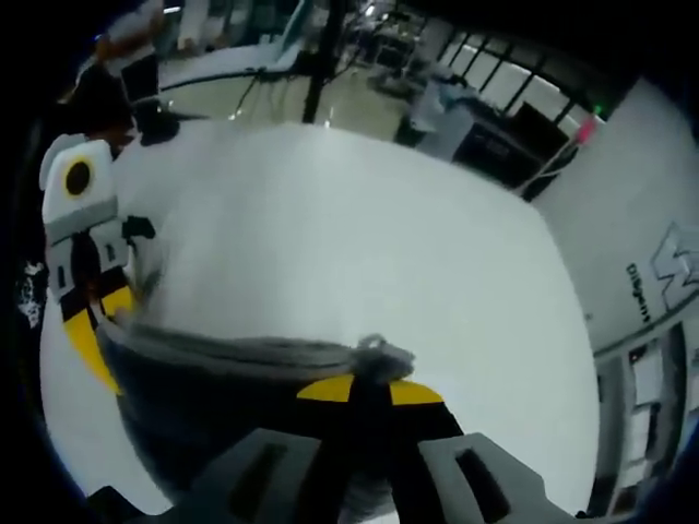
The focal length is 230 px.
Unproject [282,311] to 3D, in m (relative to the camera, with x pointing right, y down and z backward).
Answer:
(-0.080, 0.039, -0.216)

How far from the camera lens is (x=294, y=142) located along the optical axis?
0.351 m

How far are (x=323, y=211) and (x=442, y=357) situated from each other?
23.4cm

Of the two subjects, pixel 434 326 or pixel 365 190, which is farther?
pixel 365 190

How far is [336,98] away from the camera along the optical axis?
228.8cm

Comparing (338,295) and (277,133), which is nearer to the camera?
(338,295)

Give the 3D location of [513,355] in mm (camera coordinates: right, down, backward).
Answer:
(226, 126, -282)

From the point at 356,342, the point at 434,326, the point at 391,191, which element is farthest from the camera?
the point at 391,191

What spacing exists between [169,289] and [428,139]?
7.578ft

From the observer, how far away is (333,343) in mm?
216

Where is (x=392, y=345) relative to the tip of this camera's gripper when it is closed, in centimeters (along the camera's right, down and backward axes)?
(1.8, 2.2, -10.7)

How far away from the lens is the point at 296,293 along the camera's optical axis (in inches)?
9.05

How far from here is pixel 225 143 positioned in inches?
11.95

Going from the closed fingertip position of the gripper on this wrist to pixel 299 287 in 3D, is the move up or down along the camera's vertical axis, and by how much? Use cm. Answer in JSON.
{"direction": "up", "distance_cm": 3.9}

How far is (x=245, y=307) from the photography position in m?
0.205

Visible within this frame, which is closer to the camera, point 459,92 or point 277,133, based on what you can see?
point 277,133

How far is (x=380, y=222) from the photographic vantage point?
316mm

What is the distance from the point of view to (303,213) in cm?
28.1

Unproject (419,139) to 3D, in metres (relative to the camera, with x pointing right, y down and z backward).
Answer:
(0.544, -1.302, -1.958)

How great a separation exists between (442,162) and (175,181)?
54.6 cm

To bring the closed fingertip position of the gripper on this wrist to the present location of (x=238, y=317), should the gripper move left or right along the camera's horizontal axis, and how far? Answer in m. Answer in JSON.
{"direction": "left", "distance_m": 0.132}

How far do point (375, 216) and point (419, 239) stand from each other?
0.072 meters

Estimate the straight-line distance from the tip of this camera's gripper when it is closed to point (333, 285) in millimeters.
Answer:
134

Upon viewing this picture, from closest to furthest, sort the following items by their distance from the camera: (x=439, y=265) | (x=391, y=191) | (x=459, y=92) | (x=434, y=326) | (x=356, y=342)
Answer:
(x=356, y=342)
(x=434, y=326)
(x=439, y=265)
(x=391, y=191)
(x=459, y=92)

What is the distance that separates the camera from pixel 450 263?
323 millimetres

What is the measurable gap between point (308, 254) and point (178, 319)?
161 mm

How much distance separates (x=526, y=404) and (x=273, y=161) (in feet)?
1.792
